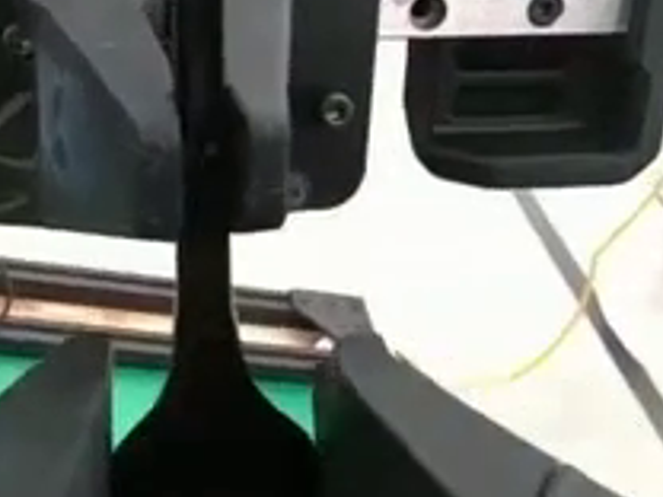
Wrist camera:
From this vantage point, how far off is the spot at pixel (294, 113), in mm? 165
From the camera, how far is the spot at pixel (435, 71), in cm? 19.5
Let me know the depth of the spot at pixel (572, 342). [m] 2.491
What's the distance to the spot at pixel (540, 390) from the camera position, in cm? 231.9
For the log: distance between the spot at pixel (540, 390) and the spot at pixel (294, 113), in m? 2.218
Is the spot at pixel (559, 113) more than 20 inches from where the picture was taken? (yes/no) no
